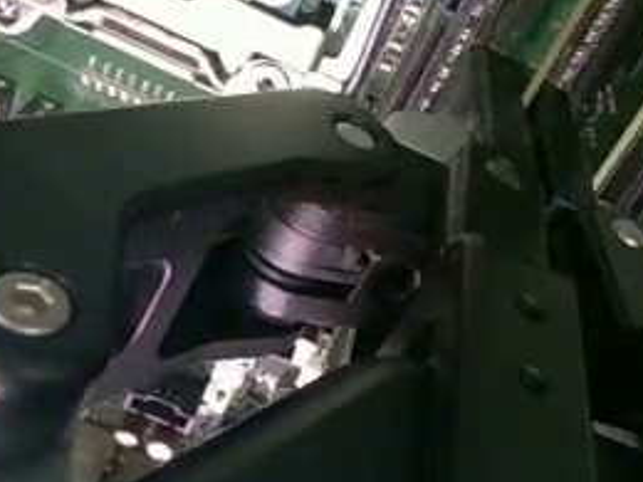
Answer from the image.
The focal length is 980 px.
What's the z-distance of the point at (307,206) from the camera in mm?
around 109 mm
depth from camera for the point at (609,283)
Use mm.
around 111 mm
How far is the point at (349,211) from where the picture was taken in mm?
around 112 mm
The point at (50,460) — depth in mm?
around 75 mm
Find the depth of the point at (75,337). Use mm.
around 73 mm
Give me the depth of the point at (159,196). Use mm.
around 91 mm
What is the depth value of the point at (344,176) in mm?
around 110 mm
